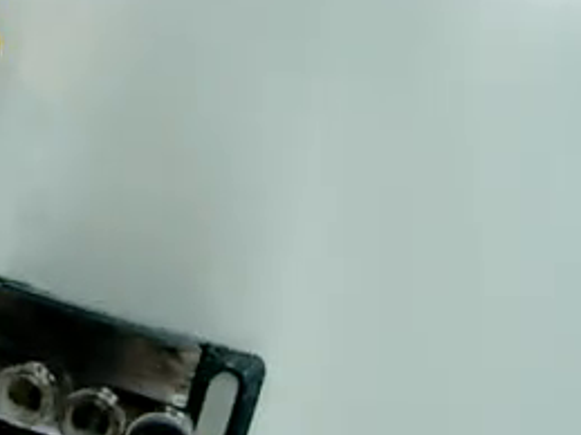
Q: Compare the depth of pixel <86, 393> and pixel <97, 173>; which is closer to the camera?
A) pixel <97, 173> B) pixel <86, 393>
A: B) pixel <86, 393>
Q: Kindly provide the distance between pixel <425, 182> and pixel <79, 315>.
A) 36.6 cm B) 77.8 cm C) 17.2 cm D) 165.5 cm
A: C) 17.2 cm
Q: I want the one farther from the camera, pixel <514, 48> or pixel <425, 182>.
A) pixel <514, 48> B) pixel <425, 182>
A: A) pixel <514, 48>
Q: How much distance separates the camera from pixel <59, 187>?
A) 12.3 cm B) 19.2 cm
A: B) 19.2 cm
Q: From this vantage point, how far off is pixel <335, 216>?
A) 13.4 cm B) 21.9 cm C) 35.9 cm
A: B) 21.9 cm
